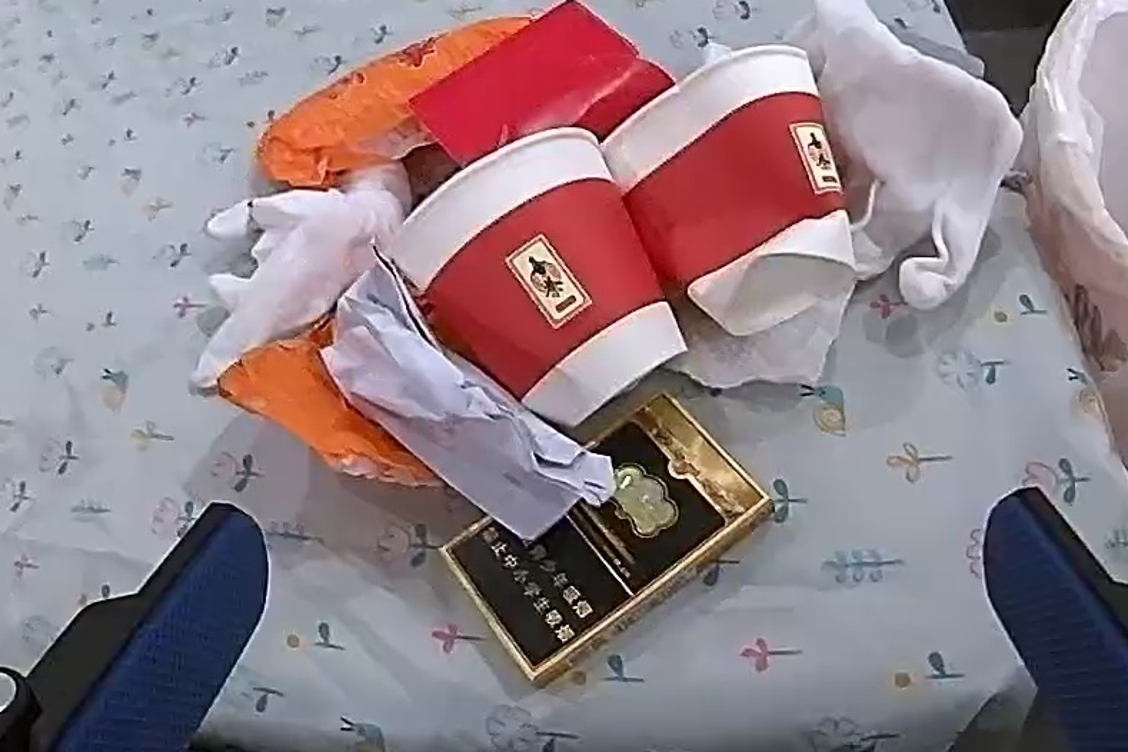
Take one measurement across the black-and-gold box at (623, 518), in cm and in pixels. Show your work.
True span: about 9.6 cm
Endpoints: (486, 626), (718, 445)
Apparent span = sqrt((718 - 486)^2 + (626 - 445)^2) = 294 px
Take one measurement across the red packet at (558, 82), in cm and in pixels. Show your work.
True span: about 9.0 cm
Endpoints: (448, 155), (626, 38)
Apparent span = sqrt((626 - 448)^2 + (155 - 38)^2) = 213 px
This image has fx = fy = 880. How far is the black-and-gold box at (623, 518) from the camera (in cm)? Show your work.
Depth = focal length * true span / apparent span = 880 * 9.6 / 294 = 28.7 cm
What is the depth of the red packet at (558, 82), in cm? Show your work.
Depth = focal length * true span / apparent span = 880 * 9.0 / 213 = 37.2 cm
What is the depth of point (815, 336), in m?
0.304
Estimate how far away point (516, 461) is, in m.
0.255
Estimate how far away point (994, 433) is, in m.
0.278
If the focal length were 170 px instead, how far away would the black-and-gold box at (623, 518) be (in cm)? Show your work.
Depth = focal length * true span / apparent span = 170 * 9.6 / 294 = 5.6 cm
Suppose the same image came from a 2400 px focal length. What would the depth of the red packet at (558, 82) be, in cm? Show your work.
Depth = focal length * true span / apparent span = 2400 * 9.0 / 213 = 101.4 cm
